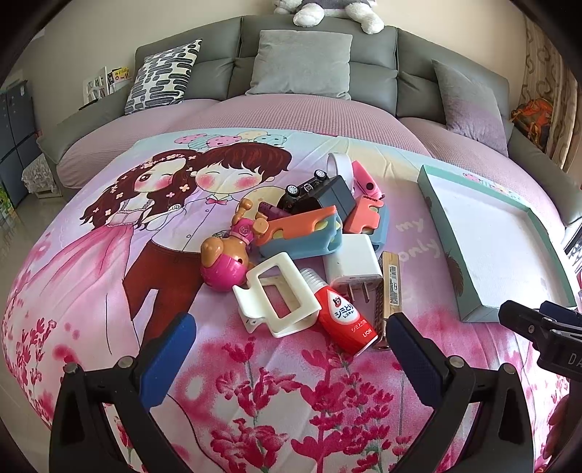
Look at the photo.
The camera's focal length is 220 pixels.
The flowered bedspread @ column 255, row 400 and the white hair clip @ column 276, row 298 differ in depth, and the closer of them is the flowered bedspread.
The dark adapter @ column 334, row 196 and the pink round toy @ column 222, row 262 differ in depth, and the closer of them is the pink round toy.
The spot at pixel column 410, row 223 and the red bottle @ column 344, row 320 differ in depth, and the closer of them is the red bottle @ column 344, row 320.
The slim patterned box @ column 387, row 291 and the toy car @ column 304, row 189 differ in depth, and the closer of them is the slim patterned box.
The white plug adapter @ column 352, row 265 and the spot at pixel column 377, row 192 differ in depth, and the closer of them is the white plug adapter @ column 352, row 265.
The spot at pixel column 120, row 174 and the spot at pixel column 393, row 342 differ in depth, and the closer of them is the spot at pixel column 393, row 342.
